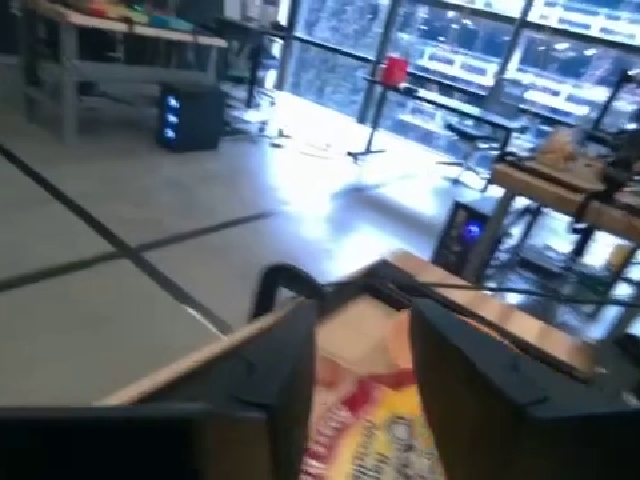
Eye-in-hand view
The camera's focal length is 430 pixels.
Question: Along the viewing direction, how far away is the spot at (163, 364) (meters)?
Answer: 1.52

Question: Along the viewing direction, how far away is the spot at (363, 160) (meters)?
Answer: 4.40

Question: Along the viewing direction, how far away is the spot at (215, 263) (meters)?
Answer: 2.16

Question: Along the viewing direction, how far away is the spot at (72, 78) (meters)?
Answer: 2.82

